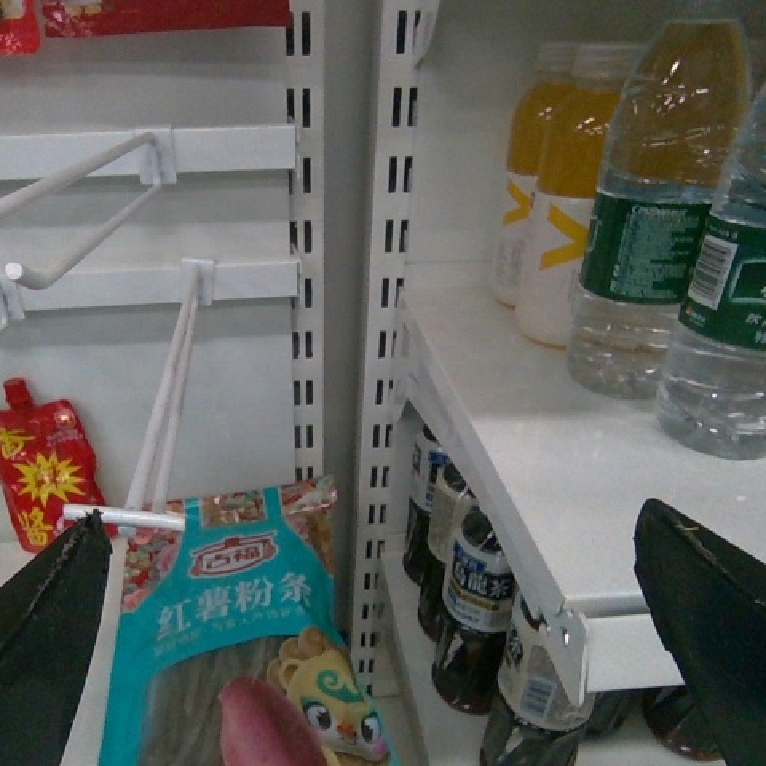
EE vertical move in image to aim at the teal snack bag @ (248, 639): down
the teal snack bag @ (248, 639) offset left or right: 5.6 centimetres left
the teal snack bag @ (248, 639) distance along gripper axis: 23.5 centimetres
